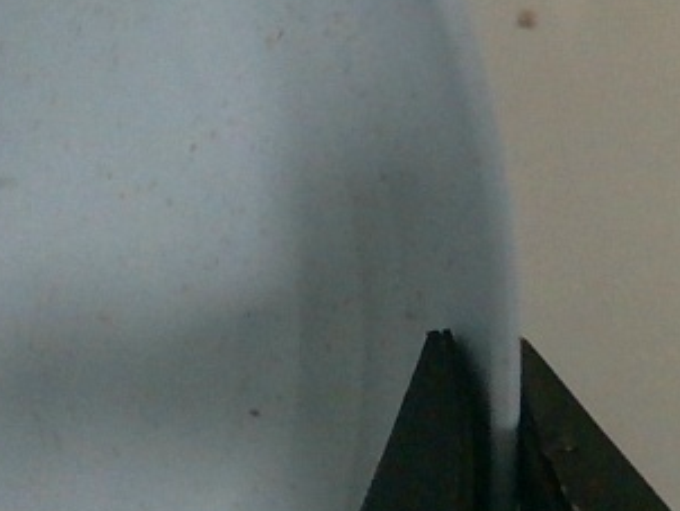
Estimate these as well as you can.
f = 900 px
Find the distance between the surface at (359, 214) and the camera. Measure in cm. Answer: 11.1 cm
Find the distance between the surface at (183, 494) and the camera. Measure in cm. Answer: 11.5 cm
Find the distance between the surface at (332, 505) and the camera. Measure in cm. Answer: 11.1 cm
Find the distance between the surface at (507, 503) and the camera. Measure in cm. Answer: 8.7 cm
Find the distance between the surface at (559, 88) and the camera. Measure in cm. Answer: 12.6 cm
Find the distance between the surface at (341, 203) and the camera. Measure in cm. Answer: 11.1 cm
